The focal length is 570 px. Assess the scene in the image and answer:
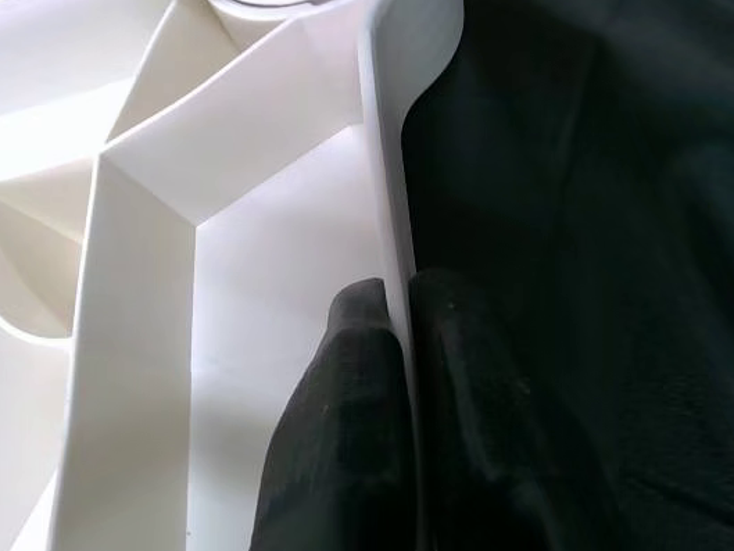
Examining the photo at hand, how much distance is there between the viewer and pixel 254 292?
0.131 meters

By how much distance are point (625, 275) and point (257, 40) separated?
87 mm

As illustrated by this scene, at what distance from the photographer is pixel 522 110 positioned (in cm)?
11.5

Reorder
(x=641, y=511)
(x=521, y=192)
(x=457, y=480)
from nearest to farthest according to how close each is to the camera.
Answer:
(x=457, y=480) → (x=641, y=511) → (x=521, y=192)

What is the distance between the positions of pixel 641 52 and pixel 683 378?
0.063 m

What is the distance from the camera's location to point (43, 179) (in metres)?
0.135

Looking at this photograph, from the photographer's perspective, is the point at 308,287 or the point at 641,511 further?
the point at 308,287

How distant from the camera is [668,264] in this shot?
0.096 metres

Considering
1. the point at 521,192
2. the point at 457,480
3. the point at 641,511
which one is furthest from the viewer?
the point at 521,192

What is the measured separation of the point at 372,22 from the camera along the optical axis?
10.1 centimetres

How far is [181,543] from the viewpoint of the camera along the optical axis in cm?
10.6

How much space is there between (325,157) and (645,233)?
70 millimetres

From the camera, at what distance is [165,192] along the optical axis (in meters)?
0.133

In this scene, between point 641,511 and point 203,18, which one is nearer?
point 641,511

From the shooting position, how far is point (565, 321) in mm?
99

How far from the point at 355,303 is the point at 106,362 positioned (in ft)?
0.188

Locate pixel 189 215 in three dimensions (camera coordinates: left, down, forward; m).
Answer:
(0.045, -0.015, 0.143)

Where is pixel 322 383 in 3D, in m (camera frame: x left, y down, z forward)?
(0.005, 0.012, 0.060)

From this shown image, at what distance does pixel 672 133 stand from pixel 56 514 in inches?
4.70

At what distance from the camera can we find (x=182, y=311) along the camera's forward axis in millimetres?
131

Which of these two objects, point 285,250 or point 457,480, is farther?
point 285,250

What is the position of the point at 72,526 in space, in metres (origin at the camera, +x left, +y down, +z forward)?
(0.043, 0.037, 0.082)

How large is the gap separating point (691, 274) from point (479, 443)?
5.7 cm
